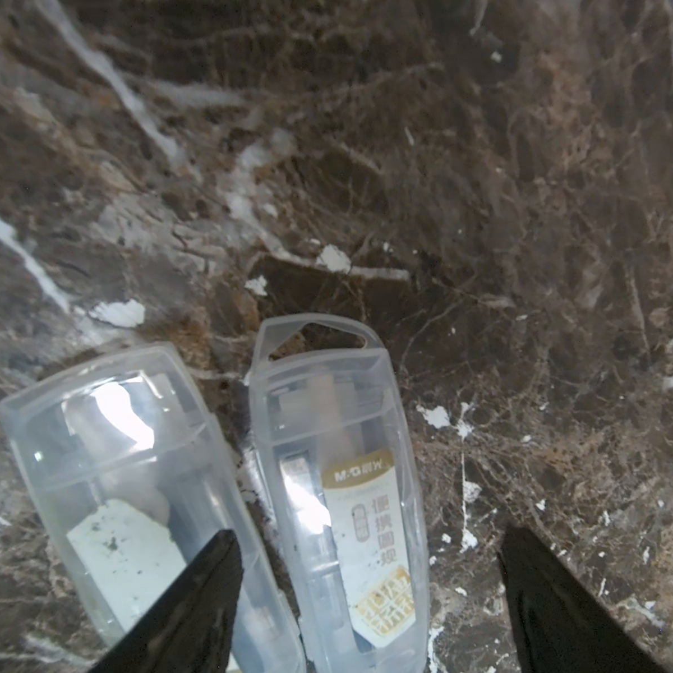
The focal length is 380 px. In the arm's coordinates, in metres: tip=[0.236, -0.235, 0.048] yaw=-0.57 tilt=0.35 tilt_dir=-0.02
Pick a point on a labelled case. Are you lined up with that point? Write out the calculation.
Labelled case: pixel (343, 489)
Going straight down, the gripper lands at: (351, 501)
Error right in the image ≈ -0.001 m
Error up in the image ≈ 0.004 m
Image right, in the arm's axes = (cos(yaw), sin(yaw)) = (cos(-0.57), sin(-0.57)) = (0.842, -0.540)
Image up, in the arm's axes = (-sin(yaw), cos(yaw)) = (0.540, 0.842)
Move = error right × image right + error up × image up = -0.001 × (0.842, -0.540) + 0.004 × (0.540, 0.842) = (0.001, 0.004) m
Goal = tip + move = (0.236, -0.235) + (0.001, 0.004) = (0.237, -0.231) m
Length of the move = √(0.001² + 0.004²) = 0.004 m
Lined up (within 0.02 m)? 0.004 < 0.02, so yes
